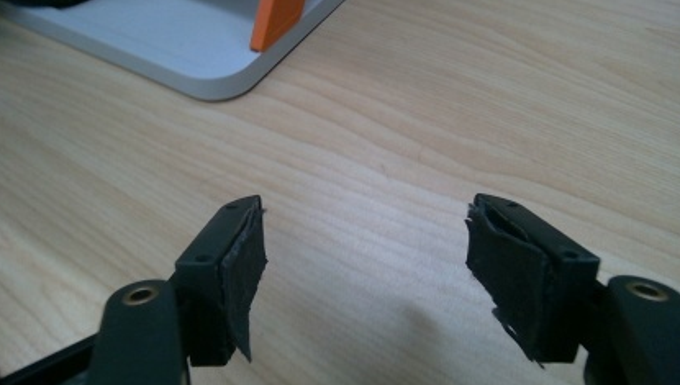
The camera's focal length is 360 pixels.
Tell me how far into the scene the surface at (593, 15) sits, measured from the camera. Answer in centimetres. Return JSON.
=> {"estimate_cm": 23.5}
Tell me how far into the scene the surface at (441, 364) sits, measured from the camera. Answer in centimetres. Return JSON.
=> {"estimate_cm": 11.2}
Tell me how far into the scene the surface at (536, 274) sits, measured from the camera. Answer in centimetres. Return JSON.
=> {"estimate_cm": 6.8}
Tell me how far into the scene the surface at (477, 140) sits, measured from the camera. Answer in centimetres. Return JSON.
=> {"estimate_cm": 16.7}
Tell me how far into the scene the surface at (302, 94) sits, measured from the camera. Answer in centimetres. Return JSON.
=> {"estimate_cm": 17.9}
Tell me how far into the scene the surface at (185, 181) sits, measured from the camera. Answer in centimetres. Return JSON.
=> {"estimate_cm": 14.6}
